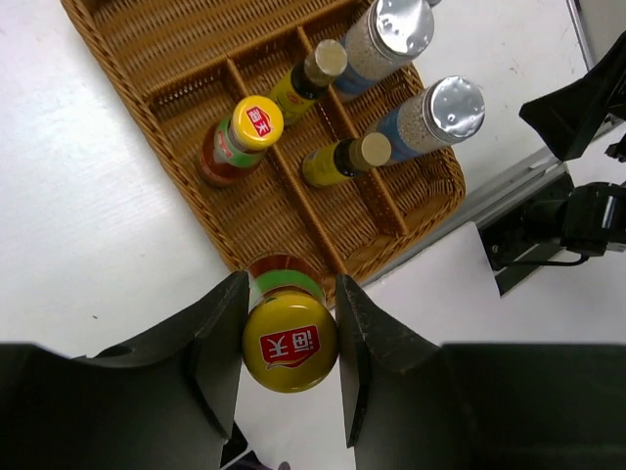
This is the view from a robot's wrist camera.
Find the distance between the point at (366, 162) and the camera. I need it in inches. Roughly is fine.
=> 12 in
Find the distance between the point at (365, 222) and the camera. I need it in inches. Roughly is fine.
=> 19 in
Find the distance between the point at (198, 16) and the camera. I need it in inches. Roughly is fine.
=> 16 in
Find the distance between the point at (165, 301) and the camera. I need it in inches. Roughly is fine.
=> 16 in
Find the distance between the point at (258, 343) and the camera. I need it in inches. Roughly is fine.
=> 5 in
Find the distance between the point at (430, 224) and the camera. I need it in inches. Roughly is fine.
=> 18 in
